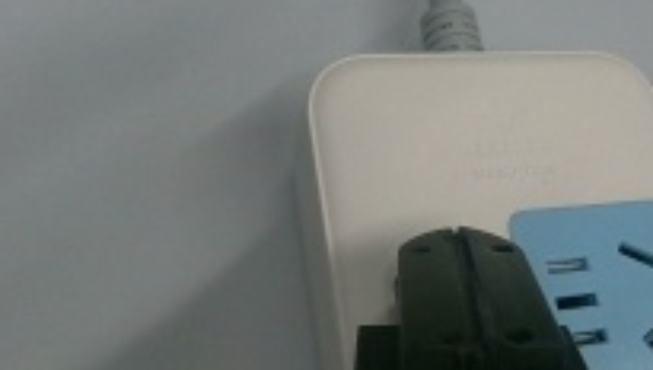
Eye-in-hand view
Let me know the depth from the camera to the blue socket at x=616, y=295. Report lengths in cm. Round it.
Looks like 11 centimeters.
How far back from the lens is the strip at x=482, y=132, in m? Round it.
Maybe 0.12 meters.
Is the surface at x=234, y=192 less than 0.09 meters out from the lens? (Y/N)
N
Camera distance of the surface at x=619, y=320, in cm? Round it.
Maybe 11 centimeters.
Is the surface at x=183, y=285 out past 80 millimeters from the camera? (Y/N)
Y
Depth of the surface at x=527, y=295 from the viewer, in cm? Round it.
About 8 centimeters.
